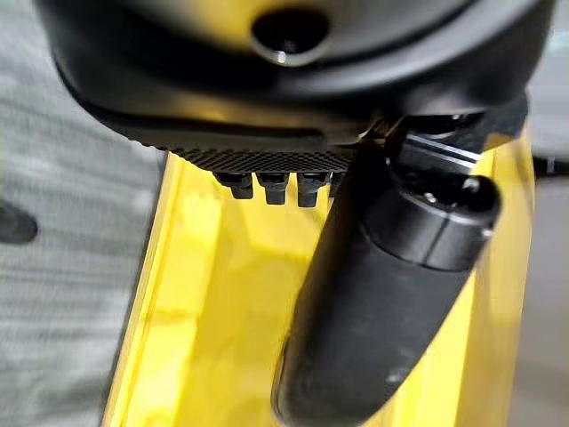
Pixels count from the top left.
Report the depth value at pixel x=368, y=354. approx. 3.0 inches
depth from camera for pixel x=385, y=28 approx. 1.5 inches
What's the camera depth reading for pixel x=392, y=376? approx. 3.2 inches
